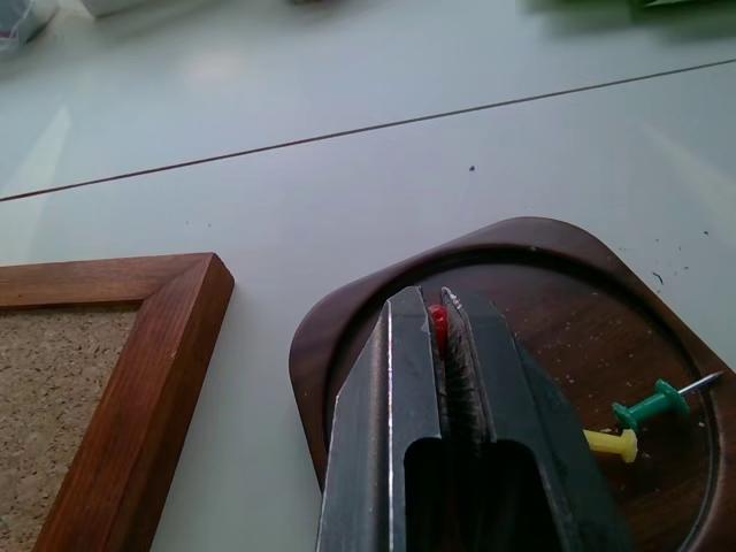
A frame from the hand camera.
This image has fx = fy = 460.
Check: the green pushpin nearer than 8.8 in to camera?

yes

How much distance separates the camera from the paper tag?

There isn't a paper tag in this view.

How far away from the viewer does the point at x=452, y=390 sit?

2.8 in

